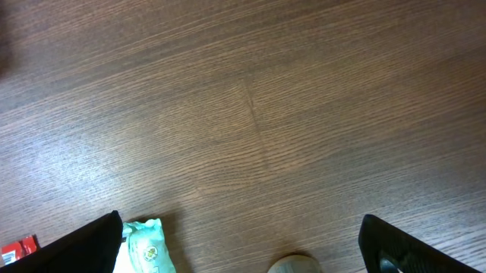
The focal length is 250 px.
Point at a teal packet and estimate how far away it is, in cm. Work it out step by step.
Pixel: (150, 261)
Edges: (128, 253), (164, 243)
Apparent size = √((164 − 128)² + (253 − 243)²) = 37 px
Actual size ≈ 3.1 cm
Distance from the camera = focal length × actual size / apparent size = 250 × 3.1 / 37 = 20.9 cm
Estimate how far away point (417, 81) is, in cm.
24.4
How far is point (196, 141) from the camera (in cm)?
24.7
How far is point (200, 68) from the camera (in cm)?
24.7
